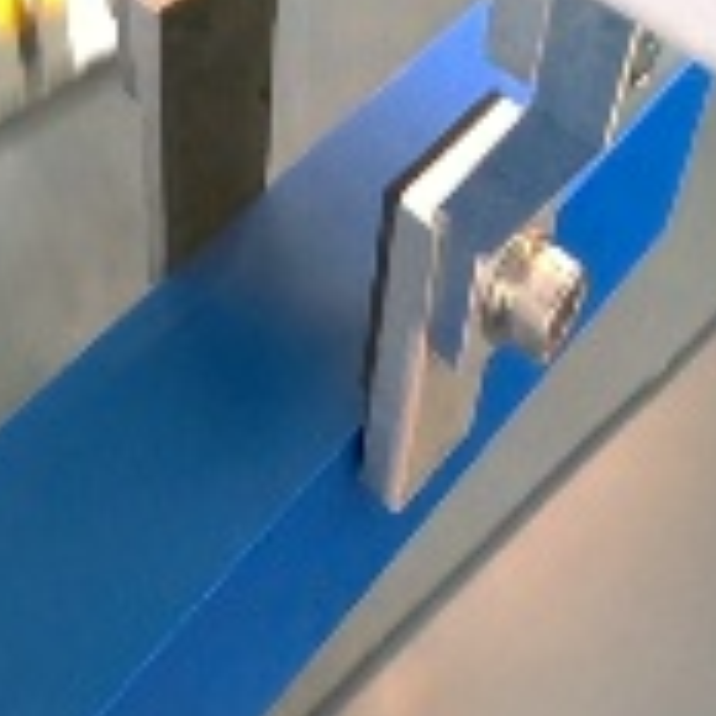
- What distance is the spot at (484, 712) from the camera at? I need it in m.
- approx. 0.399 m
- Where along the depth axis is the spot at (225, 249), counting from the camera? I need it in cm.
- approx. 18.1 cm
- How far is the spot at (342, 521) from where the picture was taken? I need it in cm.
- approx. 16.5 cm
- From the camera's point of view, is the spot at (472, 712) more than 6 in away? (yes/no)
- yes
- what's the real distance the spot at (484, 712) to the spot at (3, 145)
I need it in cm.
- approx. 25.0 cm
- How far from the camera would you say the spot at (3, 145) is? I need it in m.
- approx. 0.328 m
